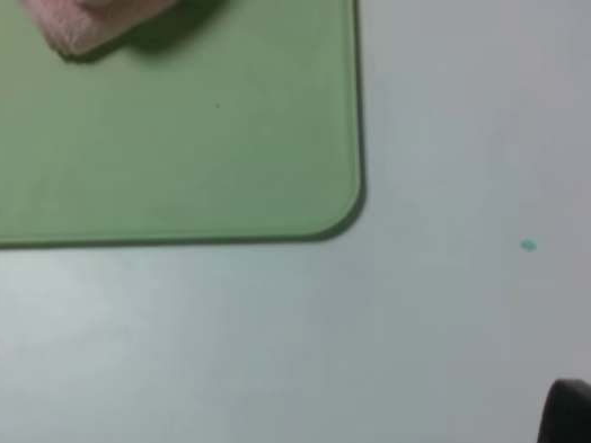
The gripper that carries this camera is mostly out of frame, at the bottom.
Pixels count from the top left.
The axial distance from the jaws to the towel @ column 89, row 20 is 34.0 centimetres.
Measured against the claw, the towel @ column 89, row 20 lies left.
